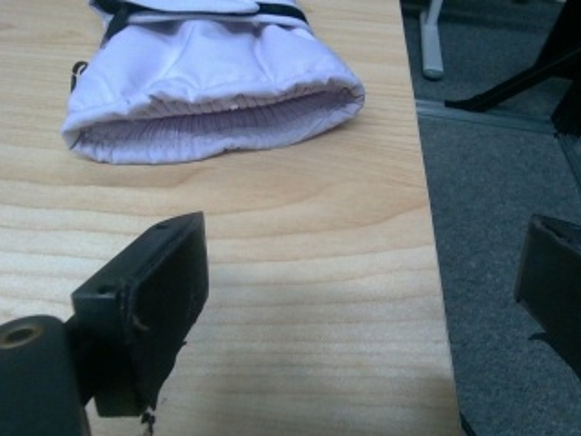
Comparing how far the spot at [373, 407] and the spot at [576, 122] are from the camera, the nearer is the spot at [373, 407].
In this photo, of the spot at [278, 149] and the spot at [46, 320], the one closer to the camera is the spot at [46, 320].
The range from the camera to the spot at [438, 267] is 136mm.
In camera coordinates, the spot at [147, 124] has a depth of 155mm.
Relative to the camera, the spot at [480, 262] sits at a depth of 865mm.
